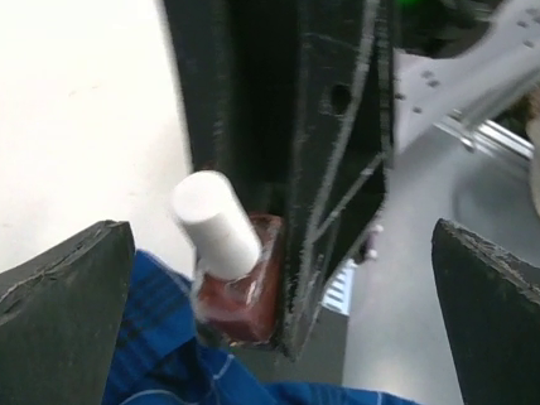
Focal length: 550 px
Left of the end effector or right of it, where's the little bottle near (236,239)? left
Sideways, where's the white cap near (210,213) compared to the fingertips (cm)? 1.7 left
